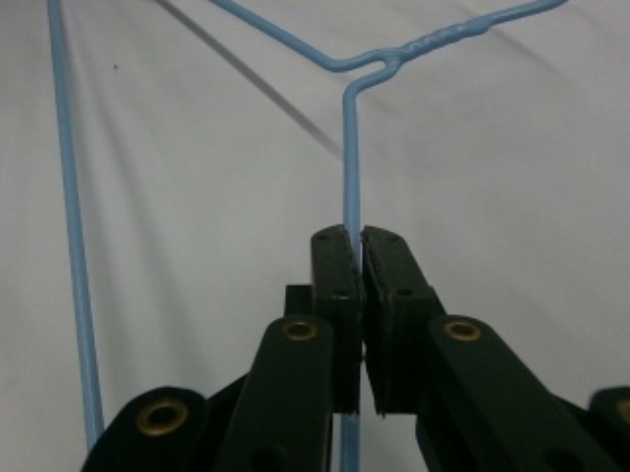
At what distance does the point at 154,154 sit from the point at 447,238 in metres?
0.119

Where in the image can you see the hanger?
(351, 148)

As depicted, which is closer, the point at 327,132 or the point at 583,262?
the point at 583,262

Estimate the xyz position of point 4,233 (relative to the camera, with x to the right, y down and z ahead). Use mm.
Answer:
(-118, -1, 162)

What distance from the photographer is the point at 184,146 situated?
0.174 metres

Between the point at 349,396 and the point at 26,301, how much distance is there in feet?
0.428

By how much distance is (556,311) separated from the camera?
0.140m

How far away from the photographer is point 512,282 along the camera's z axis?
145 millimetres

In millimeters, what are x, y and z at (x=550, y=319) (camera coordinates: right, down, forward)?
(77, 27, 140)

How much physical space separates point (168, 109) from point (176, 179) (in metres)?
0.036

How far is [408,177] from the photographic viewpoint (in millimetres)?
164

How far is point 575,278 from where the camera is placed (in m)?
0.145

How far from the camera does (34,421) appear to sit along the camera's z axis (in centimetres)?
13.3

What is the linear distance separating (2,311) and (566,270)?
196mm

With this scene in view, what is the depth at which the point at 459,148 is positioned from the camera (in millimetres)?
168

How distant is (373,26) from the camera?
0.646 feet

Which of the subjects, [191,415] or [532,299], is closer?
[191,415]

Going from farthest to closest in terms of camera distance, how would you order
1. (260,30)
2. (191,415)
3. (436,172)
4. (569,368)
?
(260,30), (436,172), (569,368), (191,415)
